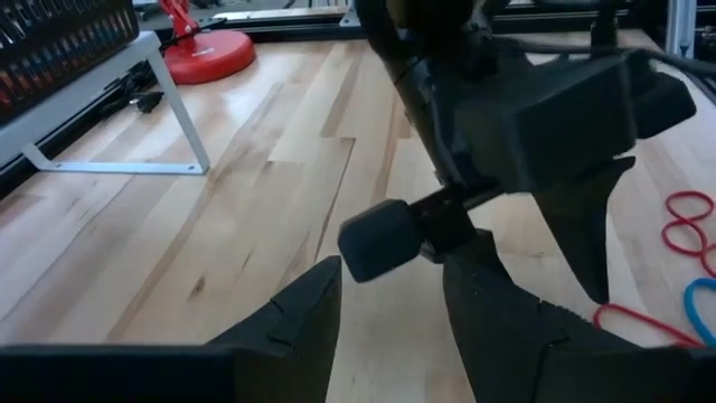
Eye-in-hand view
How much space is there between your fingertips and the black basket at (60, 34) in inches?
9.7 inches

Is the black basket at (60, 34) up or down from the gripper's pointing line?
up

